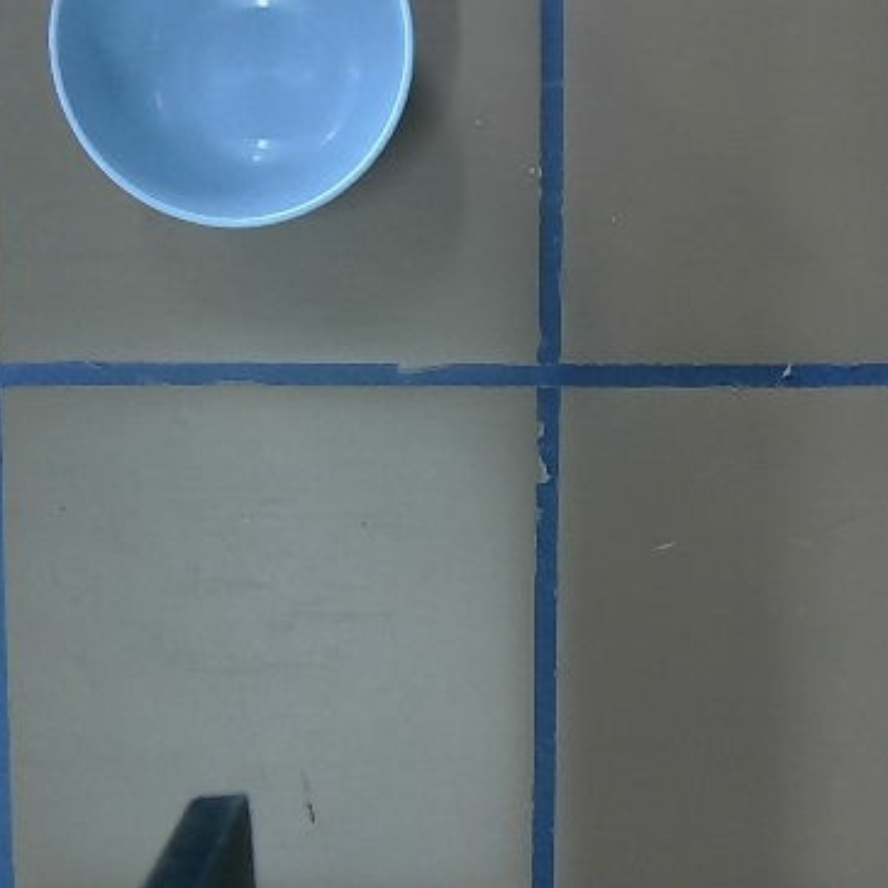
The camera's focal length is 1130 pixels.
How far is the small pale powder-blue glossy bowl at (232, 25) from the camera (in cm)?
41.9
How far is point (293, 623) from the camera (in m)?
0.497
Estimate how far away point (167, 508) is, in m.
0.492
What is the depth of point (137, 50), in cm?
45.2
